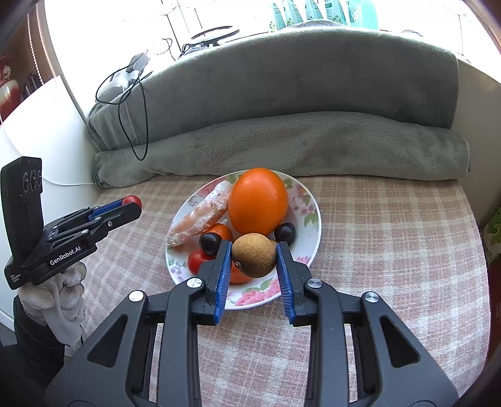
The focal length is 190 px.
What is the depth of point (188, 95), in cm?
27.5
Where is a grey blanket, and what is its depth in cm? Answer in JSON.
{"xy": [317, 143], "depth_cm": 24.2}
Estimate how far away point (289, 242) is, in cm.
19.0
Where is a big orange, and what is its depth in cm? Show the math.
Position in the image: (258, 204)
Edges: (229, 199), (287, 203)
Apparent size = √((287 − 229)² + (203 − 199)²) = 58 px
Physical size ≈ 6.0 cm
Depth = focal length × physical size ÷ apparent size = 190 × 6.0 ÷ 58 = 19.7 cm
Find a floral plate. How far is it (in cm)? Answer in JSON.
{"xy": [303, 212], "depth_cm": 20.2}
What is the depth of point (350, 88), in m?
0.20
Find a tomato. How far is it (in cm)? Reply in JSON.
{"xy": [197, 257], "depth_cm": 18.0}
